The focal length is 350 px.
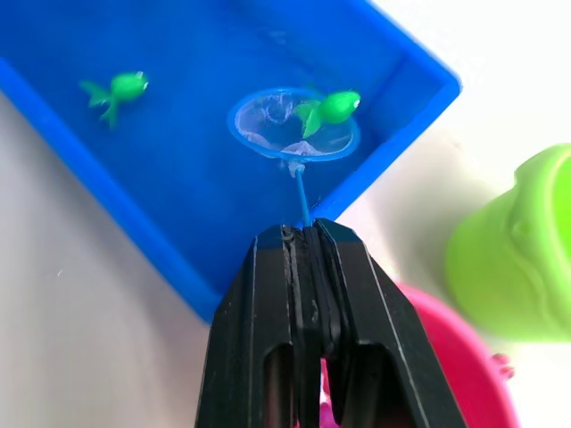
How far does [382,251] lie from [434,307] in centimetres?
6.6

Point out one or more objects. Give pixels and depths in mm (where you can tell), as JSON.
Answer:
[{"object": "net", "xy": [293, 125]}, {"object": "green fish", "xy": [329, 107], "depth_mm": 190}]

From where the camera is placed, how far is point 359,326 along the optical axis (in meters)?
0.057

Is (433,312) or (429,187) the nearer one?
(433,312)

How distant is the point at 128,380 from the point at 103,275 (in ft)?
0.180

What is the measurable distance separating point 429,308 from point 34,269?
19.6 centimetres

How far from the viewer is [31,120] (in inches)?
5.68

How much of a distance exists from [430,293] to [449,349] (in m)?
0.063

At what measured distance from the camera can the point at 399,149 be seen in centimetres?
16.5

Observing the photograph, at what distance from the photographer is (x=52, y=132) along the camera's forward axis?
14.2 centimetres

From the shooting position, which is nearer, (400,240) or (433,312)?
(433,312)

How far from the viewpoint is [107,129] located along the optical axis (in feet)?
0.654

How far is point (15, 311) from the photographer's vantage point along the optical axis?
0.171m

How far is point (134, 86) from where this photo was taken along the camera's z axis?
20.0cm

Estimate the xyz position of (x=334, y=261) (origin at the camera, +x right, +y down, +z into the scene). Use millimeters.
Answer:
(10, 10, 70)

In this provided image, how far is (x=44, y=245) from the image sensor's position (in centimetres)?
18.4

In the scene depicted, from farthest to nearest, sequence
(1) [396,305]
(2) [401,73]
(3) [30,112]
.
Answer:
(2) [401,73] > (3) [30,112] > (1) [396,305]

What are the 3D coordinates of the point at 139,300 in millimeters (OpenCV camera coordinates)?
(-77, 47, 182)
